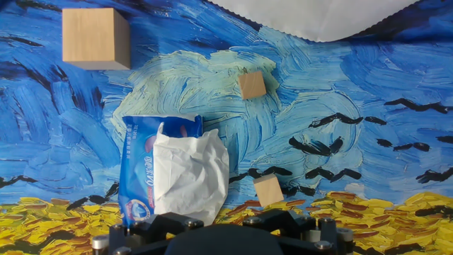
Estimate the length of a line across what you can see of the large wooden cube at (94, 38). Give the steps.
Actual size: about 7.3 cm
Edge pixels: (63, 38), (129, 38)
Apparent size = 129 - 63 = 66 px
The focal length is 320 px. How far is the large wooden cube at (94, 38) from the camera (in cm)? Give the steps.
Distance = focal length * actual size / apparent size = 320 * 7.3 / 66 = 35.4 cm
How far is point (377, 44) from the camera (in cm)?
41.9
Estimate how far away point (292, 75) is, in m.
0.416
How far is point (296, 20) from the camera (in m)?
0.413
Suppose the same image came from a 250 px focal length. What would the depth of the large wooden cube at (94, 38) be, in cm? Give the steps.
Distance = focal length * actual size / apparent size = 250 * 7.3 / 66 = 27.7 cm
